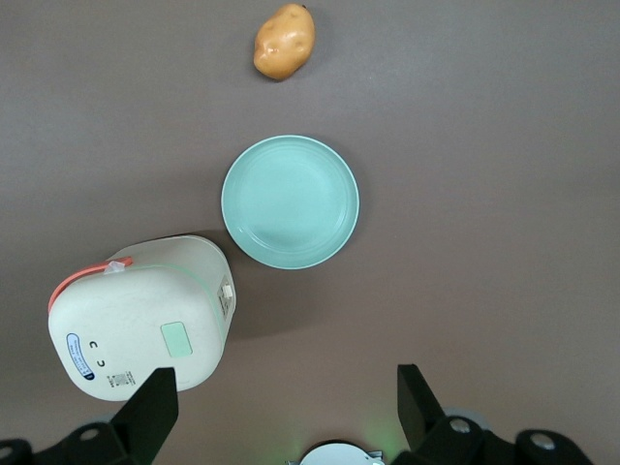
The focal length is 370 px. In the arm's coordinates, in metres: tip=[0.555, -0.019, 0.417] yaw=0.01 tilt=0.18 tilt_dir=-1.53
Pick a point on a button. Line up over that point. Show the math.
Button: at (175, 334)
Where the gripper would land: (306, 183)
Offset right in the picture ≈ -0.148 m
Offset up in the picture ≈ -0.138 m
Picture right, in the arm's axes = (cos(yaw), sin(yaw)) = (cos(0.01), sin(0.01)) = (1.000, 0.010)
Picture up, in the arm's axes = (-sin(yaw), cos(yaw)) = (-0.010, 1.000)
Move = offset right * picture right + offset up * picture up = -0.148 * (1.000, 0.010) + (-0.138) * (-0.010, 1.000) = (-0.147, -0.139) m
Target = tip + move = (0.555, -0.019) + (-0.147, -0.139) = (0.408, -0.158) m
Distance to move = sqrt((-0.147)^2 + (-0.139)^2) = 0.202 m
Already lined up (within 0.02 m)? 0.202 >= 0.02, so no
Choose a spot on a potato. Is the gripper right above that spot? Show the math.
Potato: at (285, 39)
Where the gripper would land: (306, 183)
Offset right in the picture ≈ -0.021 m
Offset up in the picture ≈ 0.186 m
Picture right, in the arm's axes = (cos(yaw), sin(yaw)) = (cos(0.01), sin(0.01)) = (1.000, 0.010)
Picture up, in the arm's axes = (-sin(yaw), cos(yaw)) = (-0.010, 1.000)
Move = offset right * picture right + offset up * picture up = -0.021 * (1.000, 0.010) + 0.186 * (-0.010, 1.000) = (-0.023, 0.186) m
Target = tip + move = (0.555, -0.019) + (-0.023, 0.186) = (0.532, 0.167) m
Distance to move = sqrt((-0.023)^2 + 0.186^2) = 0.187 m
Lined up (within 0.02 m)? 0.187 >= 0.02, so no
